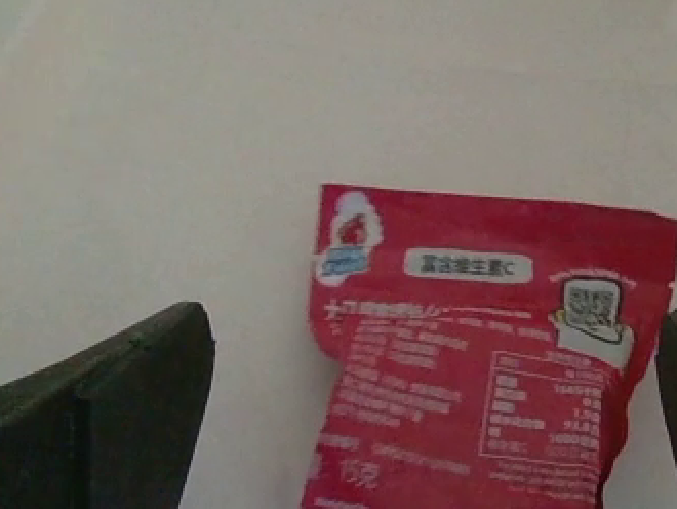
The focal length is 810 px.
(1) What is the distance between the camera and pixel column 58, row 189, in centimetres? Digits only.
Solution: 22.9
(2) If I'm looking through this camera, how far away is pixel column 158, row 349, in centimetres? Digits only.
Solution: 13.0
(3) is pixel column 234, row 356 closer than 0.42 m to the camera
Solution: Yes.
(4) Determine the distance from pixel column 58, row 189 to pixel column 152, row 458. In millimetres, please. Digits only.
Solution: 121
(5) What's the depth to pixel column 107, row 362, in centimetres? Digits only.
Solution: 11.7
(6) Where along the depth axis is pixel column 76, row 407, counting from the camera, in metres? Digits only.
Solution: 0.104
